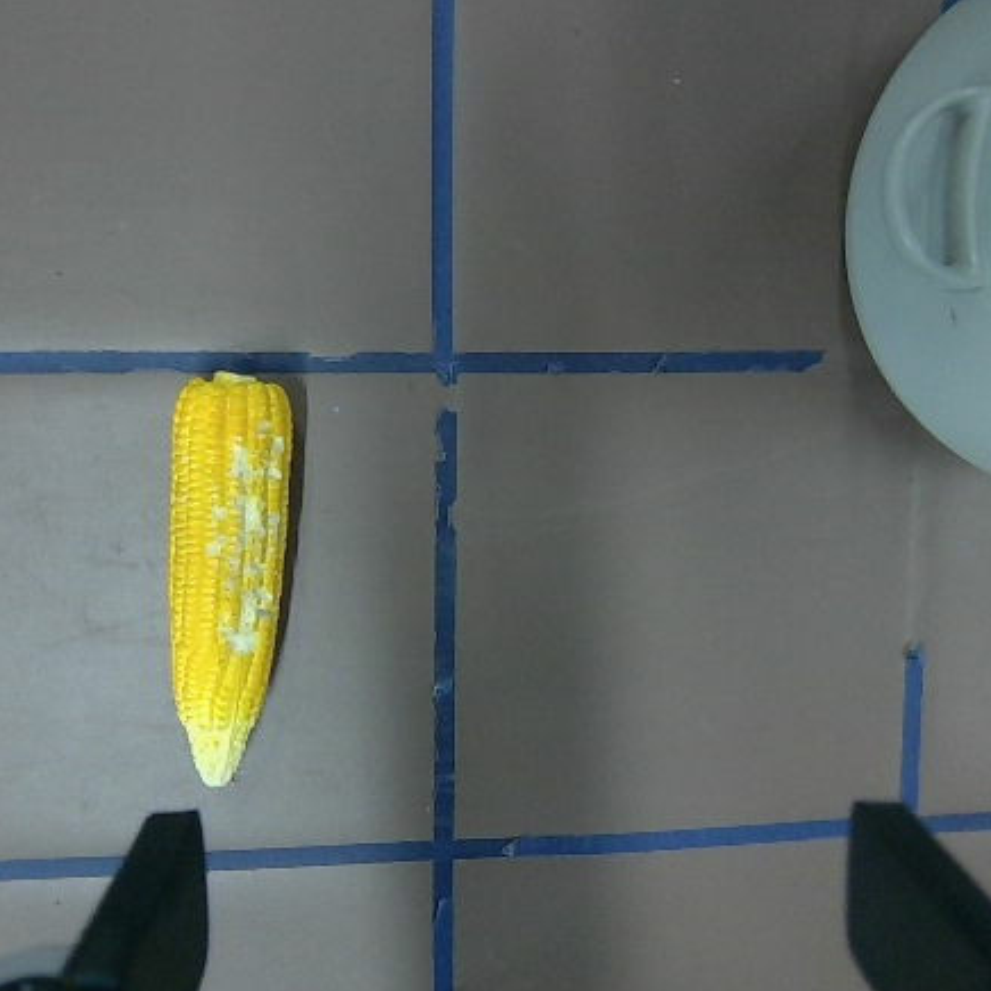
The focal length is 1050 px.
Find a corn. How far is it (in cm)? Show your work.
Location: (235, 421)
Edges: (213, 785), (235, 377)
Size in the image = sqrt((235 - 213)**2 + (785 - 377)**2) = 409 px
Actual size ~ 18.9 cm
Depth = focal length * actual size / size in the image = 1050 * 18.9 / 409 = 48.5 cm
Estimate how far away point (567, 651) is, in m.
0.516
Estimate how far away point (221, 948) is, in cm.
51.4
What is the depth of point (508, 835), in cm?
52.3
